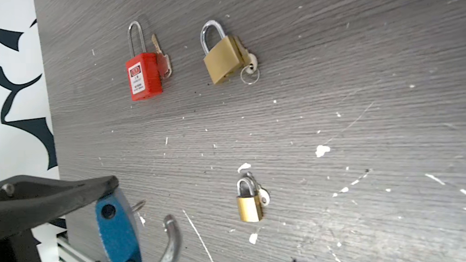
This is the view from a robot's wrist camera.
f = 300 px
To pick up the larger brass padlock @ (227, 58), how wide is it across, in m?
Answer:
0.035 m or so.
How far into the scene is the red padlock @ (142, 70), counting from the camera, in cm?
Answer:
It's about 34.5 cm away.
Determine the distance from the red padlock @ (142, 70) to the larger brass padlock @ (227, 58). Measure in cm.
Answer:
I get 11.9 cm.
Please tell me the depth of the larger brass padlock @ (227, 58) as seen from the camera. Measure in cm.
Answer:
It's 26.4 cm away.
